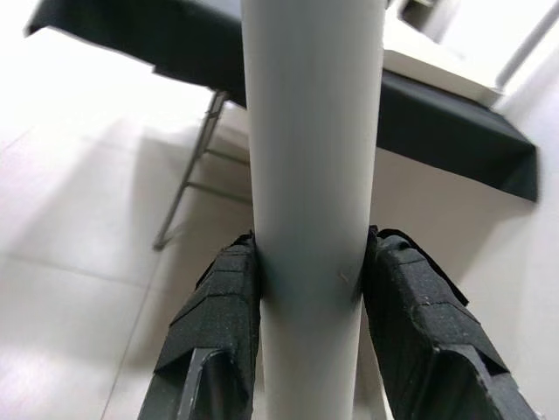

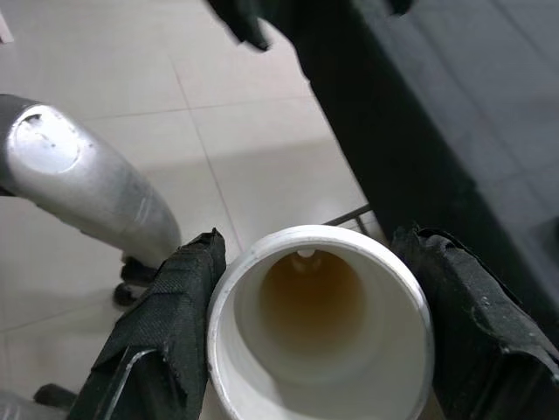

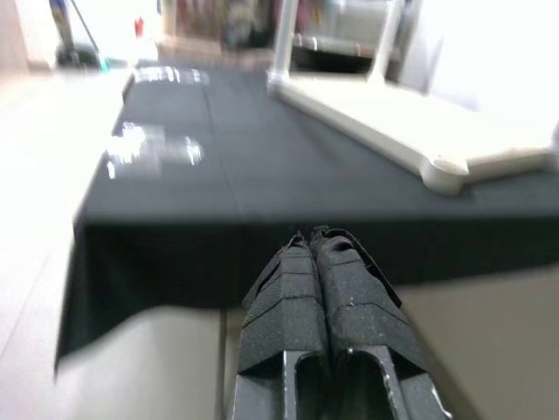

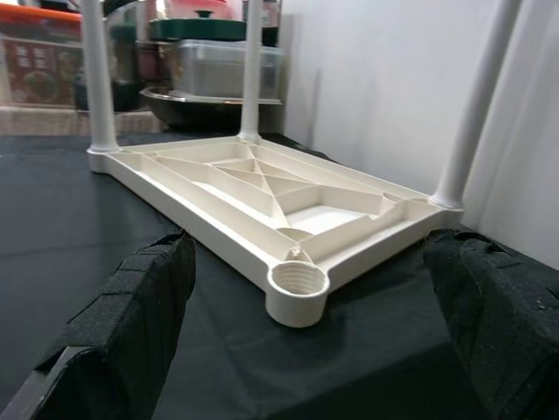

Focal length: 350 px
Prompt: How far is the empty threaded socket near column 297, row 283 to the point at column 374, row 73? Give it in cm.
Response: ~53.1 centimeters

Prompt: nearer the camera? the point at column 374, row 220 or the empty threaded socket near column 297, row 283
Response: the empty threaded socket near column 297, row 283

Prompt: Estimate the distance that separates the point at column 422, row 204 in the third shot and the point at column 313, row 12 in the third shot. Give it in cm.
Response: ~98.5 centimeters

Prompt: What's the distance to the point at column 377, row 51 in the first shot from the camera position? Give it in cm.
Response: ~7.4 centimeters

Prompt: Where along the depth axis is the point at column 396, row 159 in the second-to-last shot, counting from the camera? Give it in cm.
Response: ~51.4 centimeters

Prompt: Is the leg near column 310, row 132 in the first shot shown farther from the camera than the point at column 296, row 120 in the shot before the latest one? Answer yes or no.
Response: no

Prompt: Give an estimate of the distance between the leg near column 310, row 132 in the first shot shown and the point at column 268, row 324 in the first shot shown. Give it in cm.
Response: ~5.6 centimeters

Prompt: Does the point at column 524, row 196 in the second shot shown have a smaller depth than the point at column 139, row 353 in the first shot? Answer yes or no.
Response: yes

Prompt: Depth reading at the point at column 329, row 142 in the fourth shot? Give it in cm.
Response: ~83.6 centimeters

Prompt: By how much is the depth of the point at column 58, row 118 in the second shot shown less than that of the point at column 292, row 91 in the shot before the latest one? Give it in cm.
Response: 43.6 centimeters

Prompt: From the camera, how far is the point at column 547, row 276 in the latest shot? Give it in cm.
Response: ~42.7 centimeters

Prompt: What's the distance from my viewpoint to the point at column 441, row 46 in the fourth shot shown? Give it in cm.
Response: ~55.9 centimeters

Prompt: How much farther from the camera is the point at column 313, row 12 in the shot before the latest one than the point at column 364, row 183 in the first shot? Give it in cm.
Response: 107.9 centimeters

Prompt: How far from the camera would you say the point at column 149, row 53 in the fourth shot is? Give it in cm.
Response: ~114.1 centimeters

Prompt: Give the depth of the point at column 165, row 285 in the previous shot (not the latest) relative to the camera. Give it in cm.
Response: ~35.2 centimeters

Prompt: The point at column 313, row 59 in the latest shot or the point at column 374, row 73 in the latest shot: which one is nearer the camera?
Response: the point at column 374, row 73 in the latest shot

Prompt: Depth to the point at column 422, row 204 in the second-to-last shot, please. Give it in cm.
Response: ~40.6 centimeters

